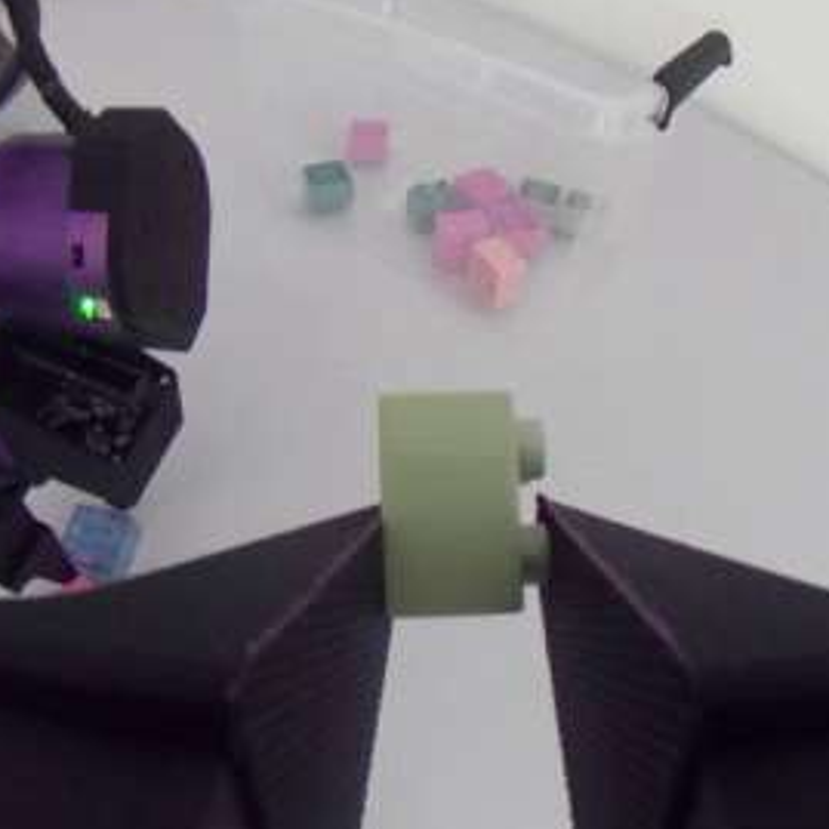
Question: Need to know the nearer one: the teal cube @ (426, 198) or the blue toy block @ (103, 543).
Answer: the blue toy block

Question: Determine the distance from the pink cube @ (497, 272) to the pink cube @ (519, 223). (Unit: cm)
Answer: approximately 5.0 centimetres

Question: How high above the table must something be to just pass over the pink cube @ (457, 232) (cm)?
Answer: approximately 6.8 centimetres

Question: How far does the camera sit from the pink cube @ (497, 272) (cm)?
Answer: approximately 41.1 centimetres

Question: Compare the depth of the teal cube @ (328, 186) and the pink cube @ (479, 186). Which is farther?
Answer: the teal cube

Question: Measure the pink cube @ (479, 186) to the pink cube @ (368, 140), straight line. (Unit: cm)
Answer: approximately 7.5 centimetres

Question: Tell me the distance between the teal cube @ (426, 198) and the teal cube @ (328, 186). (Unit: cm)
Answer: approximately 8.5 centimetres

